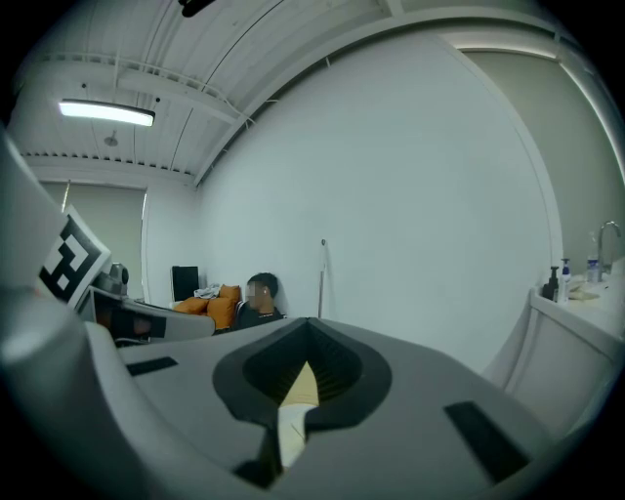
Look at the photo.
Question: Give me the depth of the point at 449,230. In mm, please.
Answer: 464mm

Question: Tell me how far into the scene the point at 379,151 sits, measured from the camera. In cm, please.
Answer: 62.2cm

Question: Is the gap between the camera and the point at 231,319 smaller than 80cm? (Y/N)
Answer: N

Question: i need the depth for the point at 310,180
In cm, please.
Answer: 86.7cm

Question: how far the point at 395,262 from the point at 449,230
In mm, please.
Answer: 263mm

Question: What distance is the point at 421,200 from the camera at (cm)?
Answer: 52.7cm

